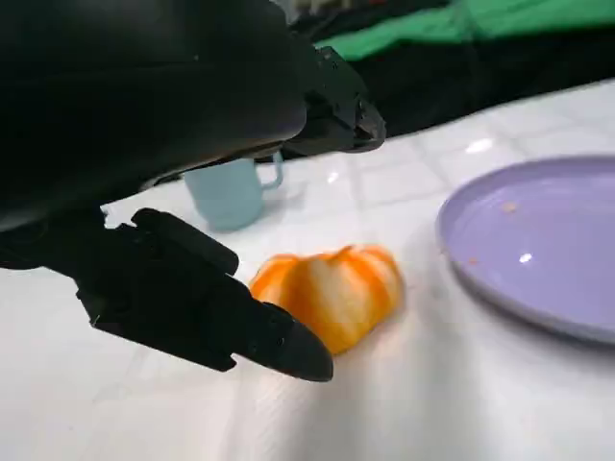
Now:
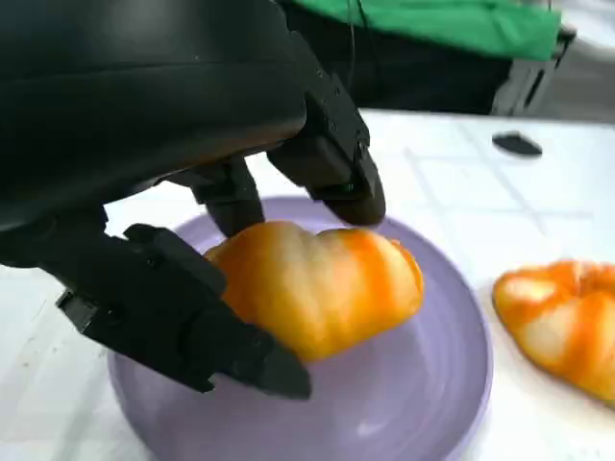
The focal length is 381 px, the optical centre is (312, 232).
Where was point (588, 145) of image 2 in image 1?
out of view
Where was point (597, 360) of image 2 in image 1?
out of view
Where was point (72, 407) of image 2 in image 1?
[435, 340]
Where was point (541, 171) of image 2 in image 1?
out of view
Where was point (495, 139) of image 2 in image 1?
out of view
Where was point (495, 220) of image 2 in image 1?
out of view
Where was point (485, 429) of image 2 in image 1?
out of view
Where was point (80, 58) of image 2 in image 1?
on the gripper
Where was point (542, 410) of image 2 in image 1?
out of view
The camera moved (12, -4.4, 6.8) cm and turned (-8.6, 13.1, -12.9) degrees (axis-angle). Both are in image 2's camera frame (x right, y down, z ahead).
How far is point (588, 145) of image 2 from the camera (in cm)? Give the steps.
Match in image 1: out of view, so can't triangulate
Depth by eye ≈ 47.4 cm
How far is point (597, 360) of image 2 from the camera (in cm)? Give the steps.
Match in image 1: out of view, so can't triangulate
Depth by eye ≈ 18.7 cm
